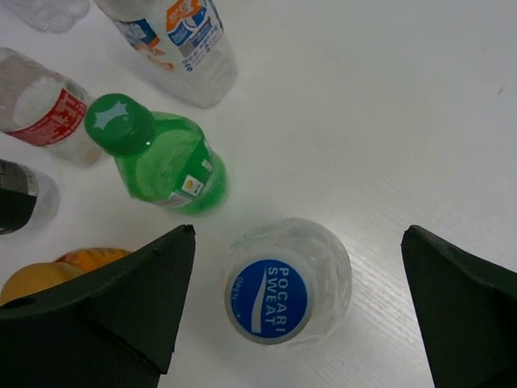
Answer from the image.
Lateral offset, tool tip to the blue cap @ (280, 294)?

left 0.5 centimetres

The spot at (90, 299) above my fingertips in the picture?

no

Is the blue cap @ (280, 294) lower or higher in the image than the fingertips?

lower

